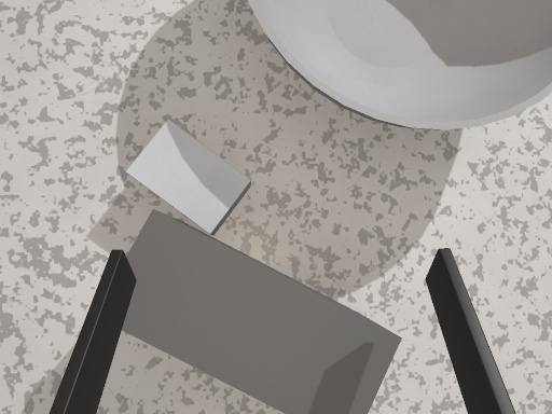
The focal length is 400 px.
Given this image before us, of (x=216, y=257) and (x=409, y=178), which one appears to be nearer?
(x=216, y=257)

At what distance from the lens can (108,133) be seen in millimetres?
195

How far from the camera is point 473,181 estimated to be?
20.6 cm

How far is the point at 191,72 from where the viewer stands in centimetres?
20.1

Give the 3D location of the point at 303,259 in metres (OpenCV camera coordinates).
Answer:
(0.014, 0.026, 0.196)

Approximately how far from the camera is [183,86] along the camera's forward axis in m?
0.20

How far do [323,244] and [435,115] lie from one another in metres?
0.08

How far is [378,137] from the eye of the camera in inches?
8.07

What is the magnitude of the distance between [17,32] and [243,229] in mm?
148

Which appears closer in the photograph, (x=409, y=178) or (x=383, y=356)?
(x=383, y=356)

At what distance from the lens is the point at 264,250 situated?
195mm

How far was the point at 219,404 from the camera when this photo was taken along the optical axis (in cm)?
18.6

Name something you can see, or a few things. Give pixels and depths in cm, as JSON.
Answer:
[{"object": "block", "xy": [252, 323], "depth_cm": 13.8}]

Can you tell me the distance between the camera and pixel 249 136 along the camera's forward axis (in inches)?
7.87

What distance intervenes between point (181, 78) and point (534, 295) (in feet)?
0.69

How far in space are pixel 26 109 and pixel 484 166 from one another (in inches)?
9.15

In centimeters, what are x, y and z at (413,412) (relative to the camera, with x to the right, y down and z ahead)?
(6.7, 10.0, 19.2)
